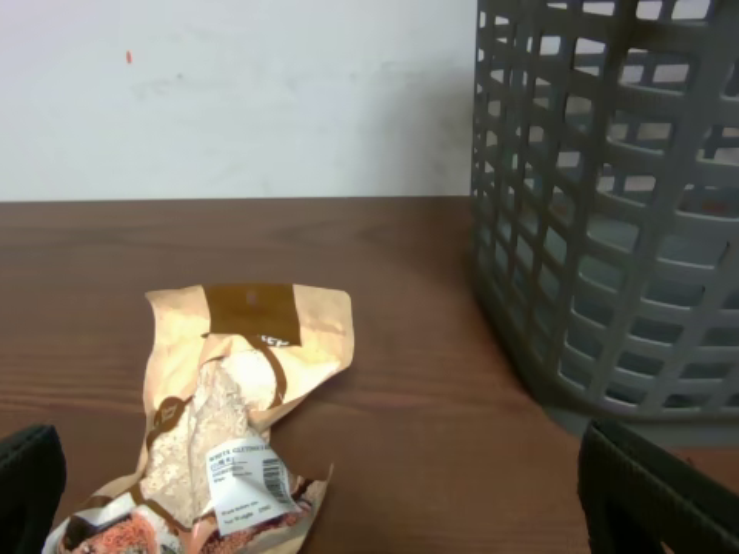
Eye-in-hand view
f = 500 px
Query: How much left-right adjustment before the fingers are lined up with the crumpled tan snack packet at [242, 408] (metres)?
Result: left by 0.031
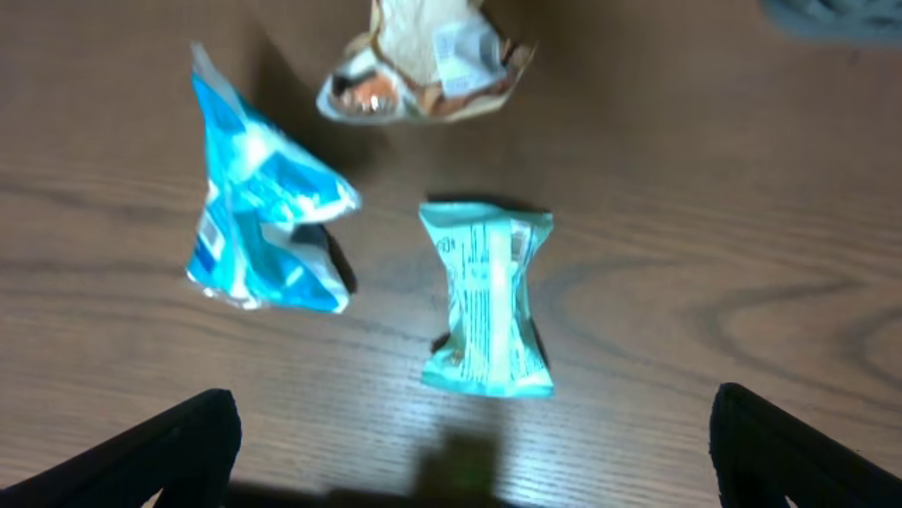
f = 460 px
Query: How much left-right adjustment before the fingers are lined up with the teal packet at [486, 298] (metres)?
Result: right by 0.020
